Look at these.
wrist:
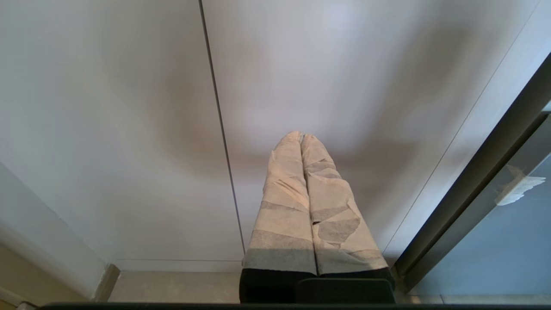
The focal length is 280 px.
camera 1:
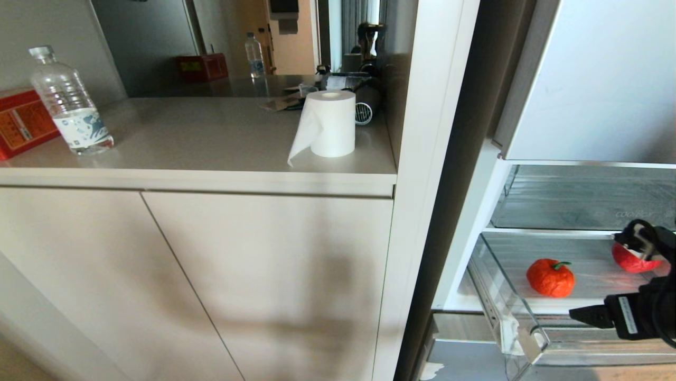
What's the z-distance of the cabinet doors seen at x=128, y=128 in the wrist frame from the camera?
20.7 in
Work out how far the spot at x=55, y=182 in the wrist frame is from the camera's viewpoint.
25.1 in
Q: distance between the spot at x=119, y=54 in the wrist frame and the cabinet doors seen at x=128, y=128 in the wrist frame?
6.0 in
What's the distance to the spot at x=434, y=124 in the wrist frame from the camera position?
21.1 in
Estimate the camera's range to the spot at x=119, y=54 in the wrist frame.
16.5 in
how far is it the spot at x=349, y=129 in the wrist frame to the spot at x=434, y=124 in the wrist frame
6.4 in
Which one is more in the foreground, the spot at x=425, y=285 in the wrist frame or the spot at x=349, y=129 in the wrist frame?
The spot at x=349, y=129 in the wrist frame
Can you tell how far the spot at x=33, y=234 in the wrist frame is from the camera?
26.4 in
